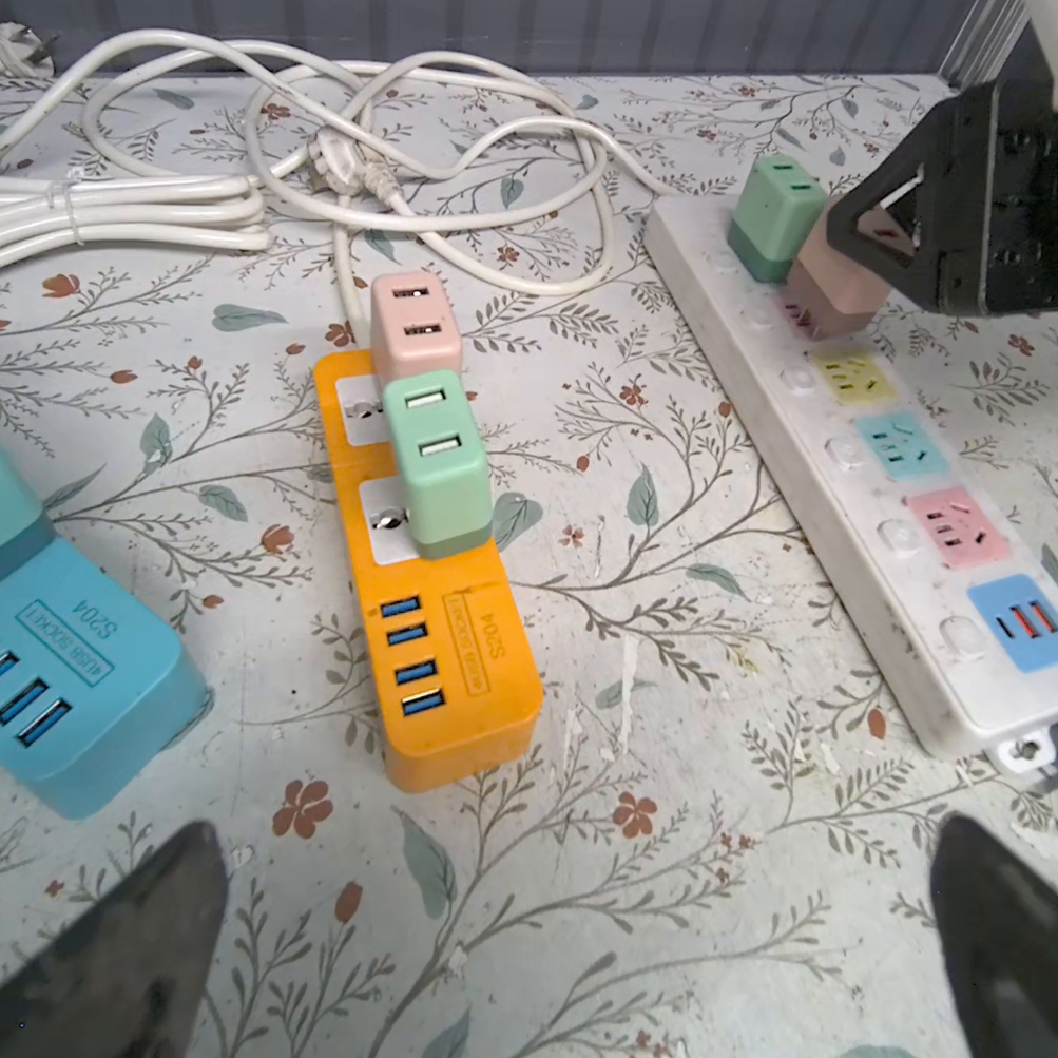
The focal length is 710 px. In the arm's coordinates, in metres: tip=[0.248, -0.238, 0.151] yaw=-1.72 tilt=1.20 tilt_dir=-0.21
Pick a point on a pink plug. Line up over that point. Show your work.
Pink plug: at (417, 342)
Spot straight below the gripper: (484, 1006)
Error right in the picture ≈ -0.042 m
Error up in the picture ≈ 0.161 m
Picture right, in the arm's axes = (cos(yaw), sin(yaw)) = (cos(-1.72), sin(-1.72)) = (-0.149, -0.989)
Picture up, in the arm's axes = (-sin(yaw), cos(yaw)) = (0.989, -0.149)
Move = error right × picture right + error up × picture up = -0.042 × (-0.149, -0.989) + 0.161 × (0.989, -0.149) = (0.165, 0.018) m
Target = tip + move = (0.248, -0.238) + (0.165, 0.018) = (0.413, -0.220) m
Length of the move = √(0.165² + 0.018²) = 0.166 m
Lined up to begin with (within 0.02 m)? 0.166 ≥ 0.02, so no
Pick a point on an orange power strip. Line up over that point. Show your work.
Orange power strip: at (444, 632)
Spot straight below the gripper: (484, 1006)
Error right in the picture ≈ -0.022 m
Error up in the picture ≈ 0.088 m
Picture right, in the arm's axes = (cos(yaw), sin(yaw)) = (cos(-1.72), sin(-1.72)) = (-0.149, -0.989)
Picture up, in the arm's axes = (-sin(yaw), cos(yaw)) = (0.989, -0.149)
Move = error right × picture right + error up × picture up = -0.022 × (-0.149, -0.989) + 0.088 × (0.989, -0.149) = (0.090, 0.009) m
Target = tip + move = (0.248, -0.238) + (0.090, 0.009) = (0.338, -0.229) m
Length of the move = √(0.090² + 0.009²) = 0.090 m
Lined up to begin with (within 0.02 m)? 0.090 ≥ 0.02, so no
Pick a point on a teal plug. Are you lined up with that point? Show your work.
Teal plug: at (438, 443)
Spot straight below the gripper: (484, 1006)
Error right in the picture ≈ -0.030 m
Error up in the picture ≈ 0.121 m
Picture right, in the arm's axes = (cos(yaw), sin(yaw)) = (cos(-1.72), sin(-1.72)) = (-0.149, -0.989)
Picture up, in the arm's axes = (-sin(yaw), cos(yaw)) = (0.989, -0.149)
Move = error right × picture right + error up × picture up = -0.030 × (-0.149, -0.989) + 0.121 × (0.989, -0.149) = (0.124, 0.012) m
Target = tip + move = (0.248, -0.238) + (0.124, 0.012) = (0.372, -0.226) m
Length of the move = √(0.124² + 0.012²) = 0.125 m
Lined up (within 0.02 m)? 0.125 ≥ 0.02, so no
